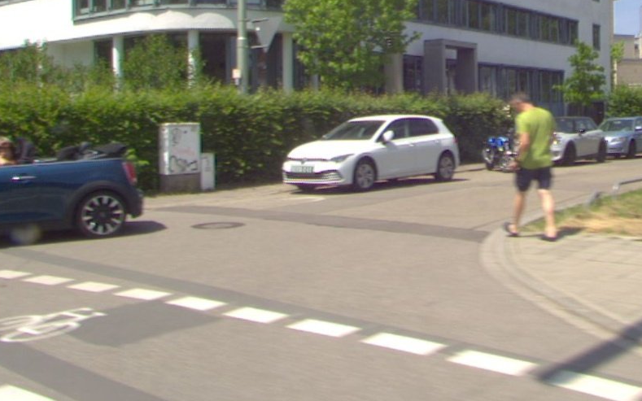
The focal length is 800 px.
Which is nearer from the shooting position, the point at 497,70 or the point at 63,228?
the point at 63,228

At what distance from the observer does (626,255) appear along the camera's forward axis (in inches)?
317

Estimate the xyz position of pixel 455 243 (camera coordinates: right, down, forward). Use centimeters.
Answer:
(161, 50, 949)

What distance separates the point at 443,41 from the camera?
33576mm

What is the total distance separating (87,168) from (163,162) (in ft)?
18.9

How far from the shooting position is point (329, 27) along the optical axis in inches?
876

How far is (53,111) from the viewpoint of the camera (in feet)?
51.2

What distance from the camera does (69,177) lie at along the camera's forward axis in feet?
34.8

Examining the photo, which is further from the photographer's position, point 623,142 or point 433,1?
point 433,1

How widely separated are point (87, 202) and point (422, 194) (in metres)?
6.46

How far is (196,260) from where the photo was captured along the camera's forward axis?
8.93 meters

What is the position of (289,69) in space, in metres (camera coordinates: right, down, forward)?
(-0.96, -3.97, 25.21)

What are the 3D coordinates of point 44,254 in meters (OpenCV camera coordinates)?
(-3.15, 0.56, 9.84)

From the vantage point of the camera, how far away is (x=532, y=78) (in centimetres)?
4284

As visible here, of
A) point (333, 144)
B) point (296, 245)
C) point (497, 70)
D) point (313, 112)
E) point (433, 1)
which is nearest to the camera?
point (296, 245)

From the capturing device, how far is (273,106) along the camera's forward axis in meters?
18.1

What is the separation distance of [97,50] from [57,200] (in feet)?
58.9

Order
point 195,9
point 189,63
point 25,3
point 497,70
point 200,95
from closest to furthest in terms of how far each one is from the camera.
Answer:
point 200,95 < point 189,63 < point 195,9 < point 25,3 < point 497,70

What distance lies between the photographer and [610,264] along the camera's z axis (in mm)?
7755

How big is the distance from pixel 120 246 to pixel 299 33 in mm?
16013

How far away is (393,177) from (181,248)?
7.04 metres

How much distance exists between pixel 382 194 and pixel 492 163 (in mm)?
7047

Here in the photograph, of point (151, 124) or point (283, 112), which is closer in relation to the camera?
point (151, 124)
